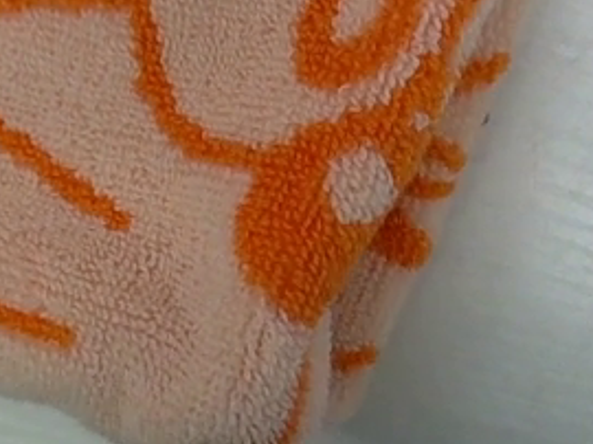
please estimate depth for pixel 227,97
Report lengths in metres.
Pixel 227,97 sits 0.124 m from the camera.
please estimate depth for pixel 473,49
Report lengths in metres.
Pixel 473,49 sits 0.134 m from the camera.
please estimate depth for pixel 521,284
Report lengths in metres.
Pixel 521,284 sits 0.152 m from the camera.
